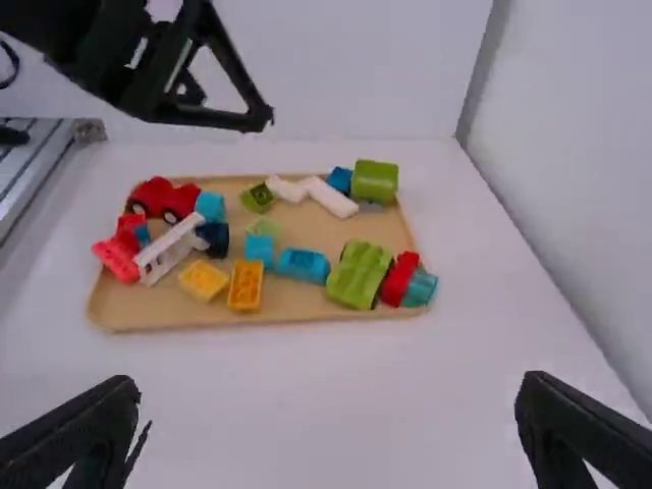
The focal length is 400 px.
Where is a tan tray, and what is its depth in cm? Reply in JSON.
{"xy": [120, 308], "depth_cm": 42.9}
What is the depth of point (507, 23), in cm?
62.8
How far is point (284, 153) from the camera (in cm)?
68.8
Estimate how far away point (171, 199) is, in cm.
52.5
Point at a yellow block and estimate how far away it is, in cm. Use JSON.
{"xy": [202, 280], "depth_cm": 43.7}
